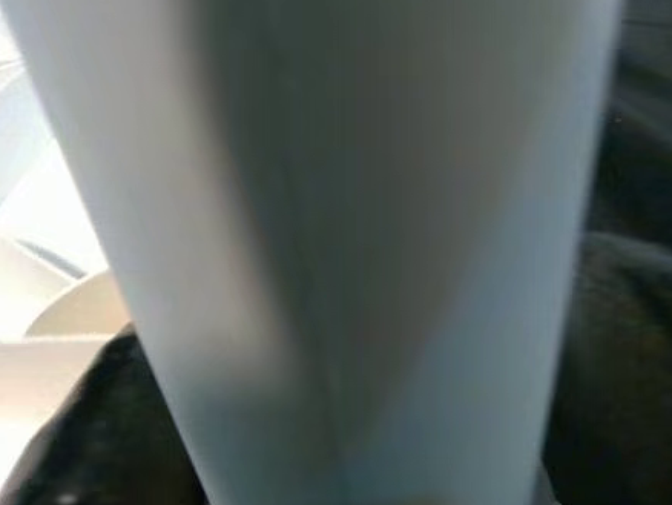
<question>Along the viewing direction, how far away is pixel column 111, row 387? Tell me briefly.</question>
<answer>It's 64 millimetres away.</answer>
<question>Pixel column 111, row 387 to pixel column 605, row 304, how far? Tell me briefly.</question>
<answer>Just about 53 millimetres.</answer>
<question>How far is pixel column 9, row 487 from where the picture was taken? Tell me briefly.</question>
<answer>Estimated at 61 millimetres.</answer>
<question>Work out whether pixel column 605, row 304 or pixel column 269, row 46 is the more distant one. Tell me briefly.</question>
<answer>That would be pixel column 605, row 304.</answer>
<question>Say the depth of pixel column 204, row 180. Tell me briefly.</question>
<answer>About 52 millimetres.</answer>
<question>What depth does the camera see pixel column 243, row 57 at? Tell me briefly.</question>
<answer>It's about 47 millimetres away.</answer>
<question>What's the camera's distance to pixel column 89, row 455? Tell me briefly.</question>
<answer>Pixel column 89, row 455 sits about 60 millimetres away.</answer>
